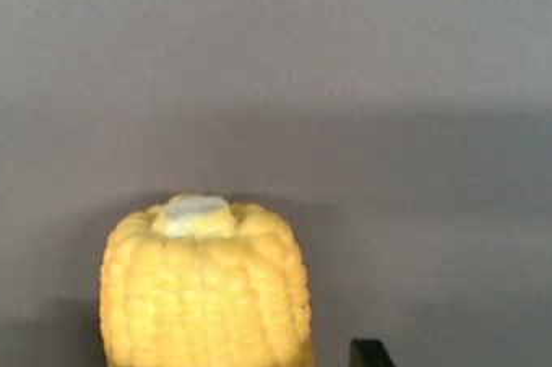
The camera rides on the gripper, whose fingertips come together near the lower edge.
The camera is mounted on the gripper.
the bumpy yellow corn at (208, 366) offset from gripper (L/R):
Right: 0.010 metres.
